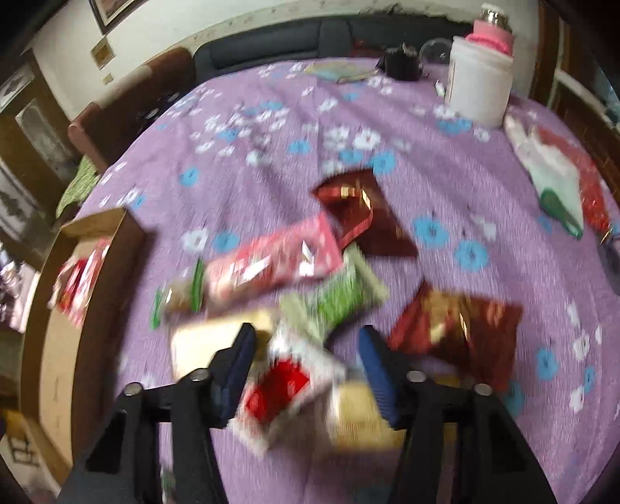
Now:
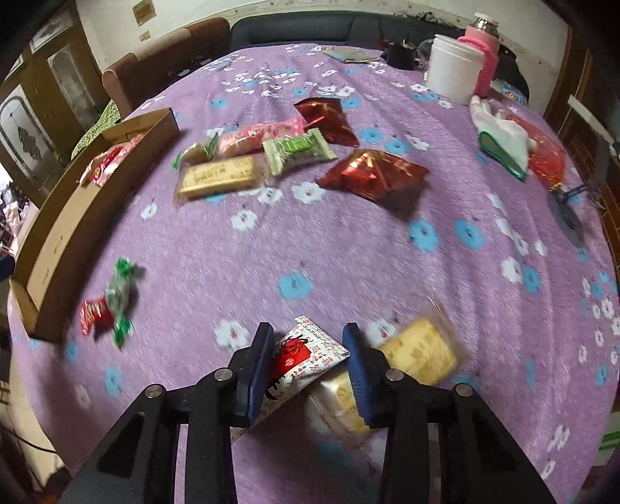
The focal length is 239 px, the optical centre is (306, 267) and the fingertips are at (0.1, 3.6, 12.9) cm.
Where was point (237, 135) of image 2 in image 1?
[233, 268]
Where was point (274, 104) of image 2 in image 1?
[270, 181]
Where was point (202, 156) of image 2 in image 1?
[187, 308]
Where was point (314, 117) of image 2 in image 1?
[347, 217]
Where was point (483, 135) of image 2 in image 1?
[547, 194]
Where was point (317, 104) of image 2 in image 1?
[349, 191]
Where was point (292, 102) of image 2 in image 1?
[297, 173]
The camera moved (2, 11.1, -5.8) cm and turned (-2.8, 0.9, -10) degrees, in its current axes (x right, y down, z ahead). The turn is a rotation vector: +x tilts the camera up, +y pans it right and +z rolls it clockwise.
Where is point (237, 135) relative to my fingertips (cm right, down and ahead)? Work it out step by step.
Match in image 1: (233, 268)
Lens distortion: too large to triangulate
Depth ≈ 19.3 cm
Right of the camera ≈ -6.5 cm
Down from the camera ≈ -12.4 cm
From the fingertips = (right, down, depth) - fingertips = (-6.5, -12.4, 19.3) - (0.1, 3.6, 12.9) = (-6.6, -16.0, 6.4) cm
Between the fingers? no
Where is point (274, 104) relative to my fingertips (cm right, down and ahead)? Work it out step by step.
Match in image 1: (270, 181)
Lens distortion: too large to triangulate
Depth ≈ 24.0 cm
Right of the camera ≈ -3.9 cm
Down from the camera ≈ -19.9 cm
From the fingertips = (right, down, depth) - fingertips = (-3.9, -19.9, 24.0) - (0.1, 3.6, 12.9) = (-4.0, -23.5, 11.1) cm
Between the fingers? no
